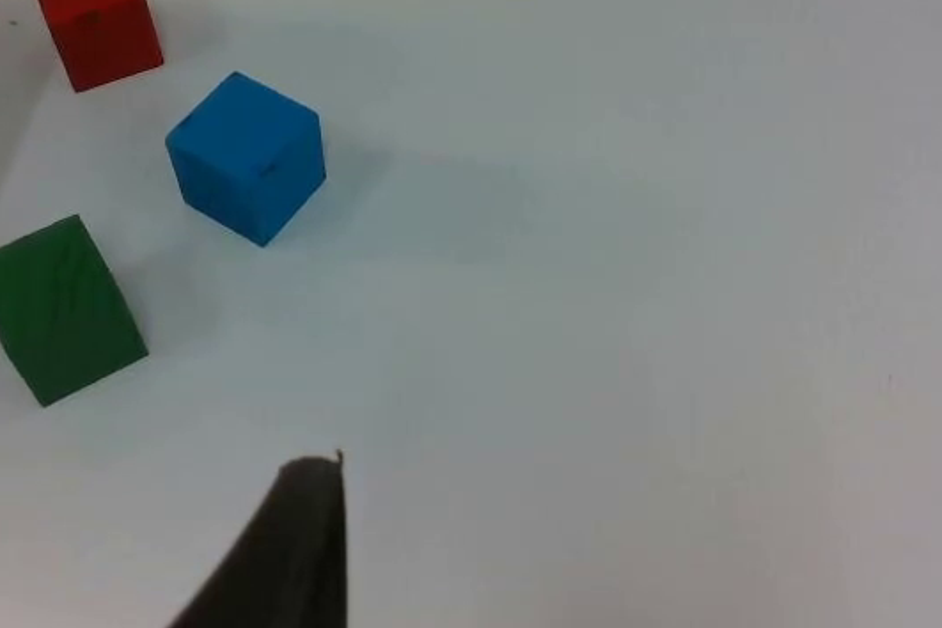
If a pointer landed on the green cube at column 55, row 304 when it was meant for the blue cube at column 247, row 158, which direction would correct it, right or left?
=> right
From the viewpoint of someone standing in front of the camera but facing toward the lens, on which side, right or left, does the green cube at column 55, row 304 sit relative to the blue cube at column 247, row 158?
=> right
